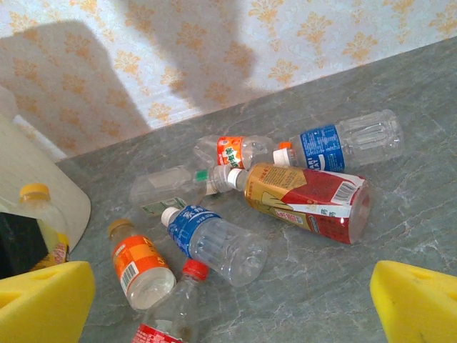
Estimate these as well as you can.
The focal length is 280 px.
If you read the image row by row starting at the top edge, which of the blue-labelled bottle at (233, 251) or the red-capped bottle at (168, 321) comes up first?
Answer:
the blue-labelled bottle
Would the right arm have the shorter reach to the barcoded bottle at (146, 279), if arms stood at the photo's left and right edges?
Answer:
no
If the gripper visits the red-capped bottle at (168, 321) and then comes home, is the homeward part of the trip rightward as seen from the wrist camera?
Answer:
yes
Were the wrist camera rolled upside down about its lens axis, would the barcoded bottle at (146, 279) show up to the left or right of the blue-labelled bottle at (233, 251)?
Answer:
right
